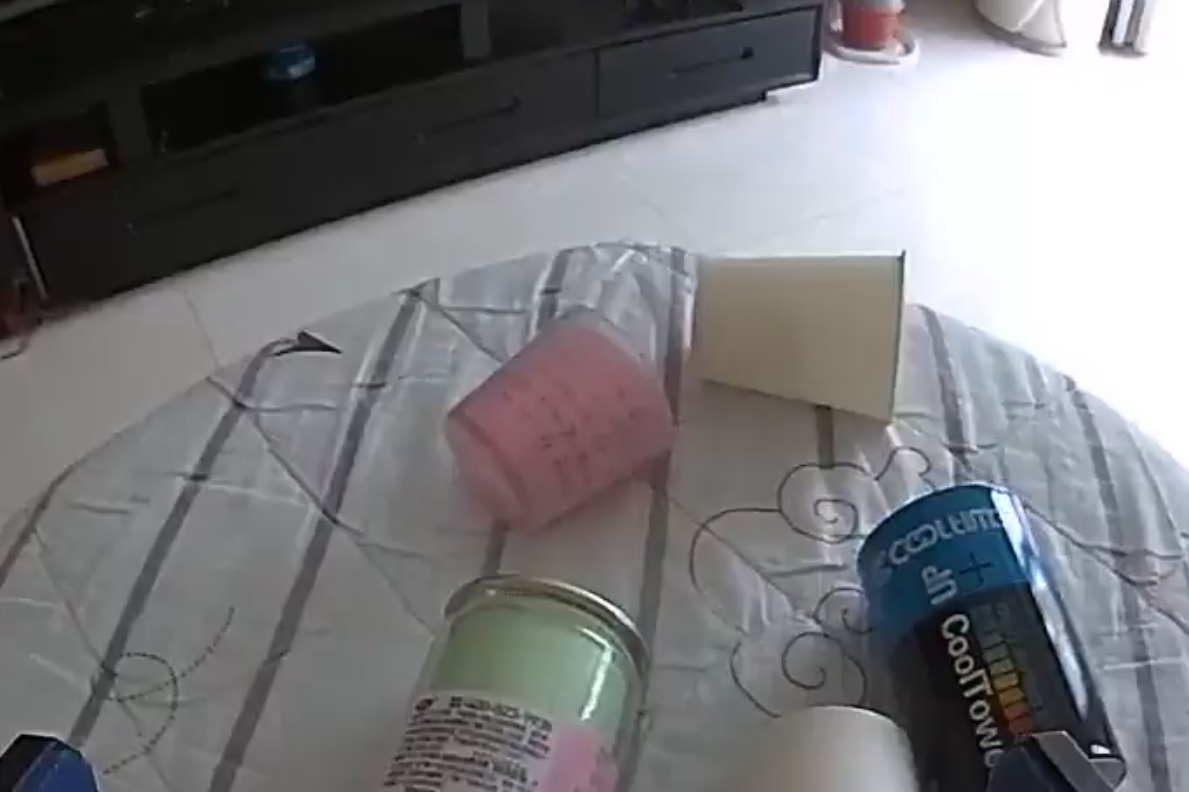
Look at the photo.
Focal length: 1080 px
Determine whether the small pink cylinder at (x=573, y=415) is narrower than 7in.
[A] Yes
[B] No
[A] Yes

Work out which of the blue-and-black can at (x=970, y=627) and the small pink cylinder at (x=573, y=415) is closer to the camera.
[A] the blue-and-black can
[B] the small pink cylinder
[A] the blue-and-black can

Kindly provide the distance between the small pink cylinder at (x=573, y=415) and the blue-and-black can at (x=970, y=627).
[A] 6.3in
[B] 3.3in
[A] 6.3in

